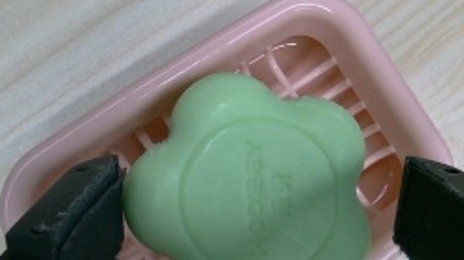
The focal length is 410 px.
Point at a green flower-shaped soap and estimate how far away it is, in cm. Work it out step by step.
Pixel: (242, 206)
Endpoints: (174, 259), (350, 117)
Size in pixels = √((350 - 174)² + (259 - 117)²) = 226 px
Physical size ≈ 5.8 cm
Depth = focal length × physical size / size in pixels = 410 × 5.8 / 226 = 10.5 cm
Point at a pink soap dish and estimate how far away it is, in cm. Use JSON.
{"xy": [302, 44], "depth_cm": 14.4}
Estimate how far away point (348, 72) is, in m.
0.14
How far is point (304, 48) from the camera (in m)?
0.14
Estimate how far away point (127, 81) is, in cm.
15.1
